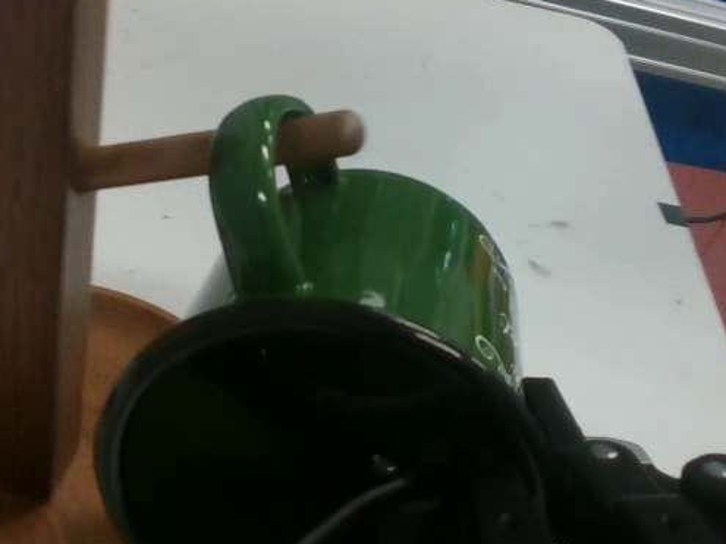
### Is there a green mug in view?
Yes.

### Need to know how much deeper pixel column 72, row 357 is than pixel column 91, row 90. Use cm. Reply in plain English.
The distance from the camera to pixel column 72, row 357 exceeds that to pixel column 91, row 90 by 5.9 cm.

### Depth of pixel column 125, row 147 from the viewer? Use cm. Reply in plain English.
The estimated depth of pixel column 125, row 147 from the camera is 18.7 cm.

### Find the wooden mug tree. Give the pixel, then the depth in cm.
column 27, row 207, 18.5 cm

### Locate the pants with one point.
I can't spot any pants.

